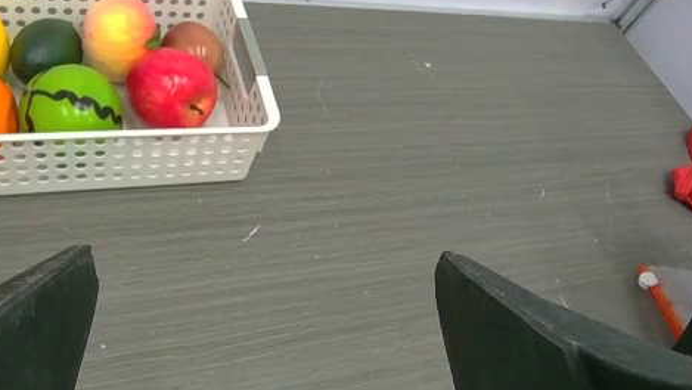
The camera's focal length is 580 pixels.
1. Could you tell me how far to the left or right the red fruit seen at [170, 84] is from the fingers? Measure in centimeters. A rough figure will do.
Left 9 centimeters.
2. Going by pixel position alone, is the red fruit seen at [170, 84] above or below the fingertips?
Above.
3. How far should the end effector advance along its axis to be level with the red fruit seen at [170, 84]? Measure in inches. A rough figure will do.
12 inches.
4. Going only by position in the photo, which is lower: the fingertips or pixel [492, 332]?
Pixel [492, 332].
